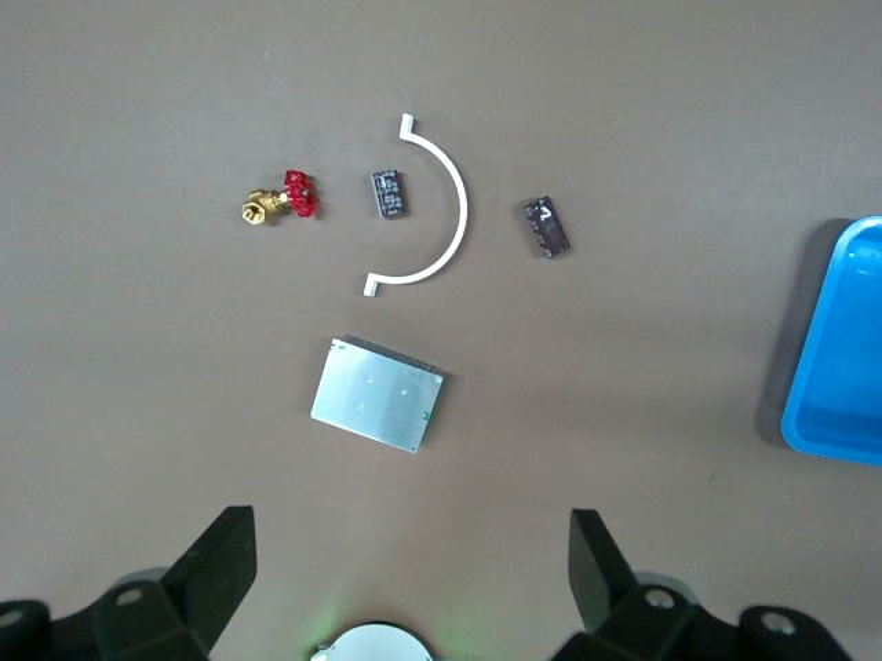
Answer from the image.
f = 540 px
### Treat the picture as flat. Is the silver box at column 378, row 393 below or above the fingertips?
above

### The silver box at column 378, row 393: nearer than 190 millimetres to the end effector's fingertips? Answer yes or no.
no

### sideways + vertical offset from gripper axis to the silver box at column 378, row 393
left by 66 millimetres, down by 40 millimetres

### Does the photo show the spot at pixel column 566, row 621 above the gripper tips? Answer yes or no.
no

